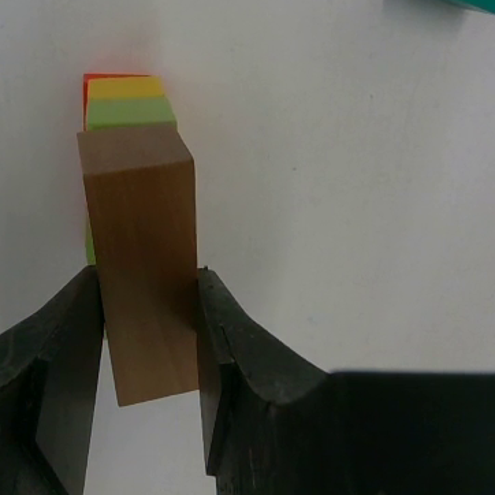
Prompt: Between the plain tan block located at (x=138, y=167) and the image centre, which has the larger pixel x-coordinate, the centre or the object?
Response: The centre.

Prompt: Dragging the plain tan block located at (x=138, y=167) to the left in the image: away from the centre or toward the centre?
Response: Away from the centre.

